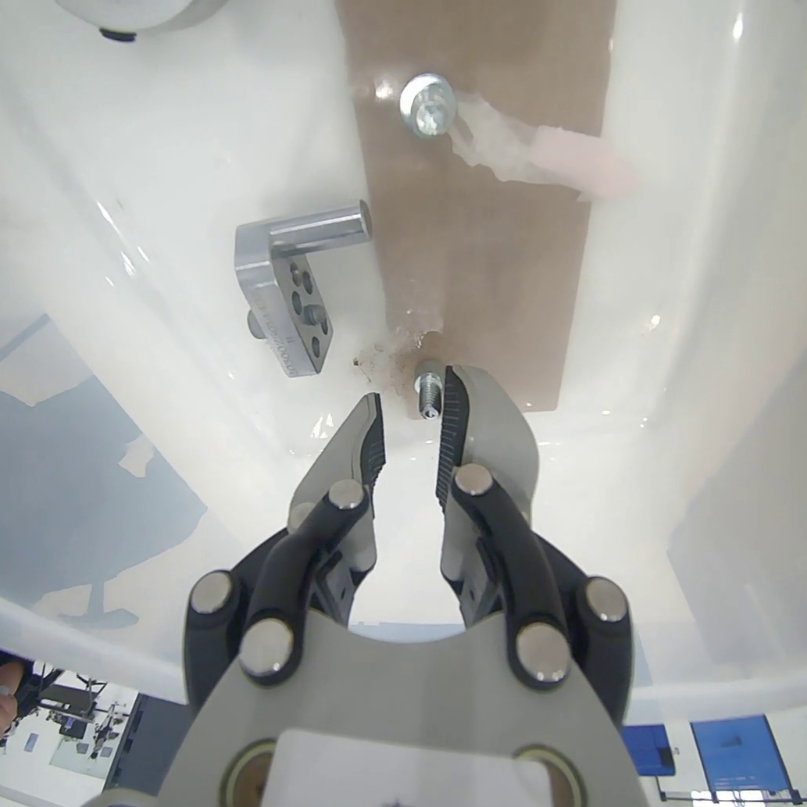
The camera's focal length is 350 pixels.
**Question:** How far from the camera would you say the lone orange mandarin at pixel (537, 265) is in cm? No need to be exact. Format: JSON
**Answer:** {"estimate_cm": null}

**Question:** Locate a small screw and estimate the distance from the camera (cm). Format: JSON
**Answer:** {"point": [428, 389], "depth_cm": 13}

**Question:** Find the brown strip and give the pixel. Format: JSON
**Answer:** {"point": [488, 274]}

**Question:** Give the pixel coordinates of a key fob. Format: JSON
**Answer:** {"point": null}

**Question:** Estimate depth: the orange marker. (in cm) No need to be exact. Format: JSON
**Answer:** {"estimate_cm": null}

